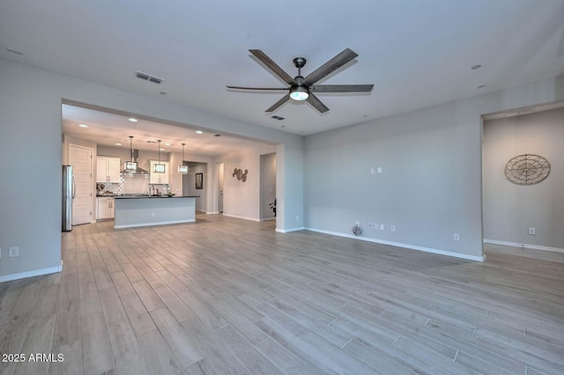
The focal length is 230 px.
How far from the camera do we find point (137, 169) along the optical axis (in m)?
7.68

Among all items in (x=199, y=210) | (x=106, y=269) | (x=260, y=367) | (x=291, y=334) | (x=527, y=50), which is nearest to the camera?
(x=260, y=367)

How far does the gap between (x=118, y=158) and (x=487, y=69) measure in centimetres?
1048

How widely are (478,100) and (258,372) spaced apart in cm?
495

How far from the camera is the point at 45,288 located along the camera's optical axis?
105 inches

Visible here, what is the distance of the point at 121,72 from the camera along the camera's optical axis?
3.06 m

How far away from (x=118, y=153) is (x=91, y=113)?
14.9 feet

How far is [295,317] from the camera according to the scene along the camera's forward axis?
7.00 ft

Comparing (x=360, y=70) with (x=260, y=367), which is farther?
(x=360, y=70)

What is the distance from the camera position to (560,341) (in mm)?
1799

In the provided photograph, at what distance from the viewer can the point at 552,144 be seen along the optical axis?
14.2 ft

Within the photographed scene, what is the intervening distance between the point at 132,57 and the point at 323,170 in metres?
4.68

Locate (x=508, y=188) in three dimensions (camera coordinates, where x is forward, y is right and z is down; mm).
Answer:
(4770, 4759, 28)

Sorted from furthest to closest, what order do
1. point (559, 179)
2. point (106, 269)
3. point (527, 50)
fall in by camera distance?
point (559, 179), point (106, 269), point (527, 50)

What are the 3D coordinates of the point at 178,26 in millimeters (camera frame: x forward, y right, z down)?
(2199, -1001, -1555)

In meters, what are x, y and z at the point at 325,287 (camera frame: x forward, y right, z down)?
(2.77, 0.53, 1.22)

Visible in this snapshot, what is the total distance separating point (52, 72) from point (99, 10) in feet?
6.09

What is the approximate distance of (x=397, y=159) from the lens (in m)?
4.81

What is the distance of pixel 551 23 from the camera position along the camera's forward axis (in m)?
2.12

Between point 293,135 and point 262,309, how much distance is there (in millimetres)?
5050

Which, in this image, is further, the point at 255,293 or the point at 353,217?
the point at 353,217

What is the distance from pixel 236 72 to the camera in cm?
303

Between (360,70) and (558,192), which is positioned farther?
(558,192)
